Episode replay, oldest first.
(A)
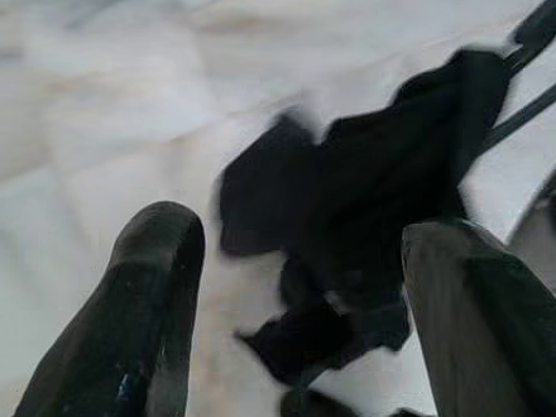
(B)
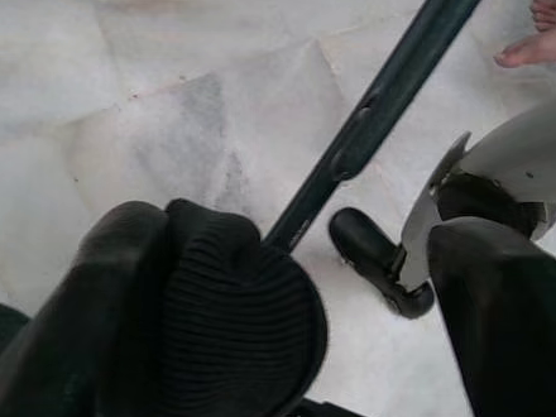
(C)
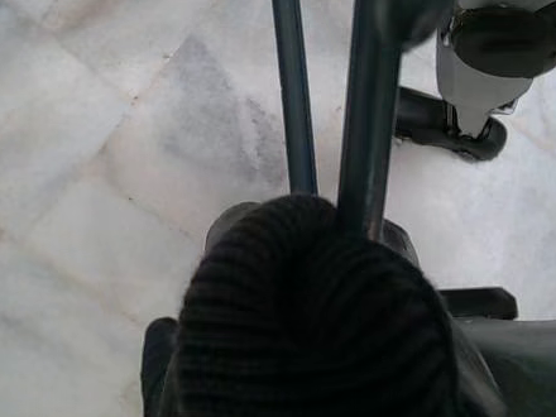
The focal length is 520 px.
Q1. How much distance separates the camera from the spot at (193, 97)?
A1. ~74.2 cm

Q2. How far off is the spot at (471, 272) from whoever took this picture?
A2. ~69.4 cm

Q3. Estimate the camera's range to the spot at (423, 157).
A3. ~70.8 cm

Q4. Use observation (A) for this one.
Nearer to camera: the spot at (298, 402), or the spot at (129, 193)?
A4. the spot at (298, 402)

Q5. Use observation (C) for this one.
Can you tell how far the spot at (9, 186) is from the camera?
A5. ~74.5 cm

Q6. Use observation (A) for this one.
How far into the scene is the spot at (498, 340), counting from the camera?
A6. ~6.5 cm

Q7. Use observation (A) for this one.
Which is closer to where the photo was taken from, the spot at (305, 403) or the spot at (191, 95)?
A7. the spot at (305, 403)

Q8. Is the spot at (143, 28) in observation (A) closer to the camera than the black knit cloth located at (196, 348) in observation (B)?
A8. nope

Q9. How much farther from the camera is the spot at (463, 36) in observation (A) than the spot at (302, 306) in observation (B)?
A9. 76.7 cm

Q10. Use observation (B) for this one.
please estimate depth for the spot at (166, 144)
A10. ~73.6 cm

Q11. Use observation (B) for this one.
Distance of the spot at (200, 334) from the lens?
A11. ~7.6 cm

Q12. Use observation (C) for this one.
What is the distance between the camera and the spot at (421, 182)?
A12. ~70.6 cm

